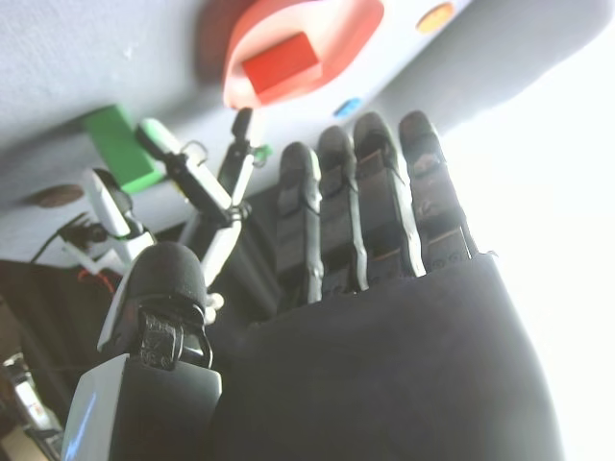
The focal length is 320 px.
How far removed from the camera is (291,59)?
255 mm

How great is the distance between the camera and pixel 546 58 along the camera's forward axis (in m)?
0.346

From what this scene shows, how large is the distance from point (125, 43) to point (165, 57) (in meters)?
0.030

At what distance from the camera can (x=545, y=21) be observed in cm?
32.6

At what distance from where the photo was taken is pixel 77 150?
0.267 meters

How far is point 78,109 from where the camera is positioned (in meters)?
0.220

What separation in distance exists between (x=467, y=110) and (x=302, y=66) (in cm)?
28.0

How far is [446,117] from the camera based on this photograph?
46.0 cm

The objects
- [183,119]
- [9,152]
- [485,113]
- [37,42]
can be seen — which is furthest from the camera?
[485,113]

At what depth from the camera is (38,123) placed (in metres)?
0.212

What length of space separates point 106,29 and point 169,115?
118 millimetres

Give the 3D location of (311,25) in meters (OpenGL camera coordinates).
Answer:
(-0.014, 0.177, -0.254)

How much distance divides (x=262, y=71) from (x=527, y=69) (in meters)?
0.309

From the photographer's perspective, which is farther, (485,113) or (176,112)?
(485,113)

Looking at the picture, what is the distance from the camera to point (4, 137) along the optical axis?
0.208 metres

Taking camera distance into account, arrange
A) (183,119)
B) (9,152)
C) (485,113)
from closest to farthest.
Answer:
(9,152) → (183,119) → (485,113)

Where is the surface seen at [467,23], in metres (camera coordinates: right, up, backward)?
(0.165, 0.264, -0.373)

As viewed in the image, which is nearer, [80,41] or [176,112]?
[80,41]

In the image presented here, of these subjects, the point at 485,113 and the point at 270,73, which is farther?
the point at 485,113

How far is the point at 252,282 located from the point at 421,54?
634mm

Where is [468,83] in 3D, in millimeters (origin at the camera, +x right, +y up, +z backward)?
(183, 213, -414)

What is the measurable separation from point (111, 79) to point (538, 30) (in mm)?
409

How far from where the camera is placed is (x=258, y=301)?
2.730 ft
